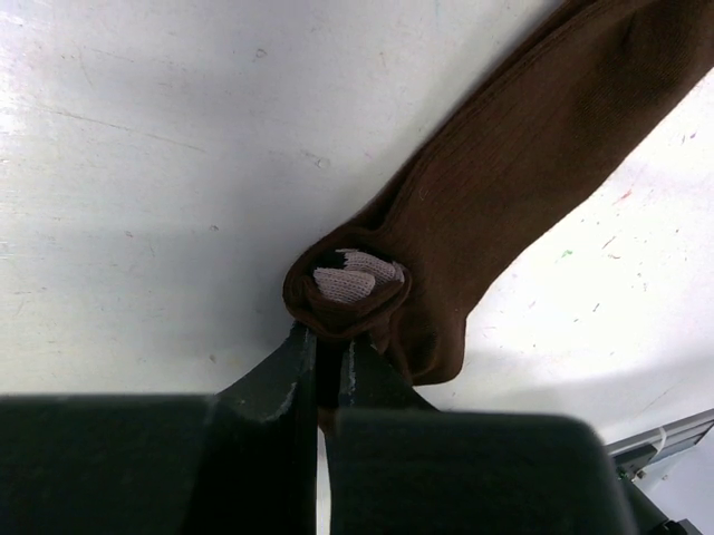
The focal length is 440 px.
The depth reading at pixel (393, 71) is twelve centimetres.
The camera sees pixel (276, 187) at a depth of thirteen centimetres.
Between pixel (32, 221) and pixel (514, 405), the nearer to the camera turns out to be pixel (32, 221).
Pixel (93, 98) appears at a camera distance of ten centimetres.
